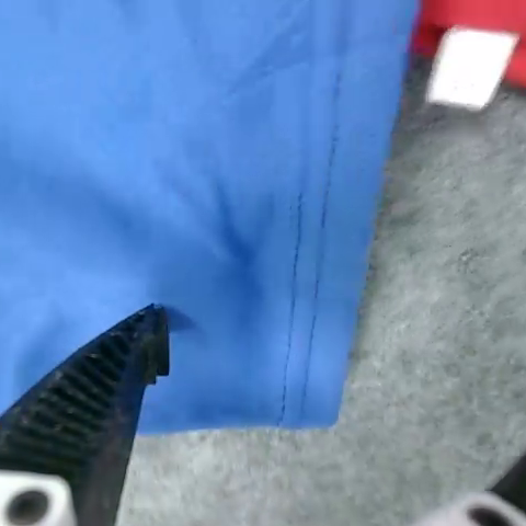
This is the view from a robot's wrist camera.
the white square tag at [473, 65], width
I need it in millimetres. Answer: That'd be about 16 millimetres.
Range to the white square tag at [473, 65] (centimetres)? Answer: About 11.1 centimetres.
